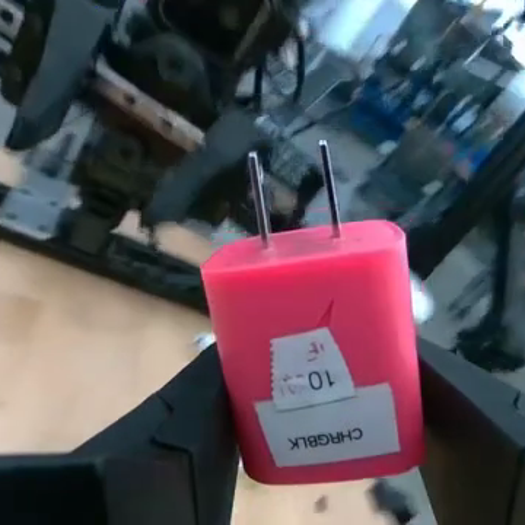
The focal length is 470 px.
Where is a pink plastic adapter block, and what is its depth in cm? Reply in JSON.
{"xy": [309, 299], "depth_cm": 7.4}
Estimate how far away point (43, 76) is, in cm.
17.3
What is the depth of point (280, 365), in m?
0.077
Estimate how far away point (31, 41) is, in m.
0.193
